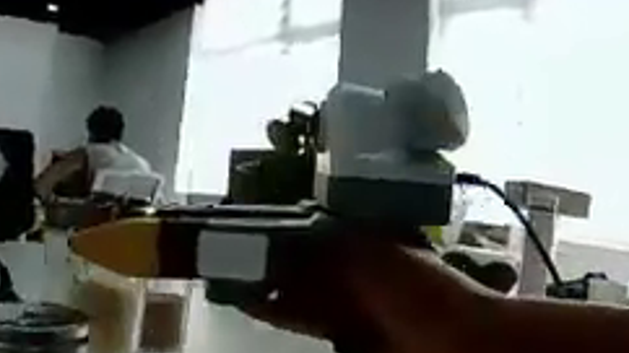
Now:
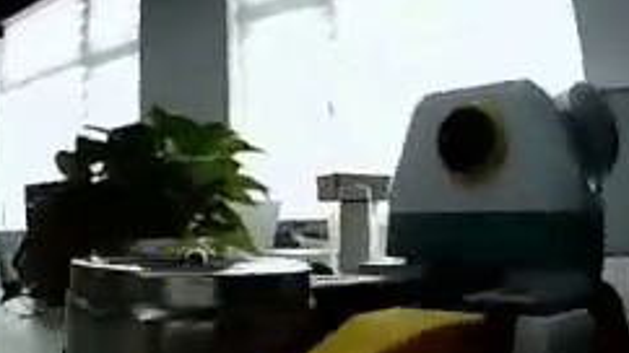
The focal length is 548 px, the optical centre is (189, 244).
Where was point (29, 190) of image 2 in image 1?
[236, 155]
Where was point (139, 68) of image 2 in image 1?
[339, 49]
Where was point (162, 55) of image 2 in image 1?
[362, 39]
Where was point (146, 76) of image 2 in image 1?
[346, 58]
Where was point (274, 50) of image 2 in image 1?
[472, 47]
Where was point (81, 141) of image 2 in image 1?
[294, 113]
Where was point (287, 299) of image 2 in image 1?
moved
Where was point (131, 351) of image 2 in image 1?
moved
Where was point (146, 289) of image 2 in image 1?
moved
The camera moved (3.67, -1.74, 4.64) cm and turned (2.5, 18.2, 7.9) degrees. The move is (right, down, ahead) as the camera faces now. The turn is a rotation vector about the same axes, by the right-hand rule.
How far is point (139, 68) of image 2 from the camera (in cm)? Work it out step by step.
Same point in image 1: (339, 49)
Lens distortion: too large to triangulate
Estimated depth: about 315.4 cm
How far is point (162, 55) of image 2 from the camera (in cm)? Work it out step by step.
Same point in image 1: (362, 39)
Lens distortion: too large to triangulate
Estimated depth: about 303.0 cm
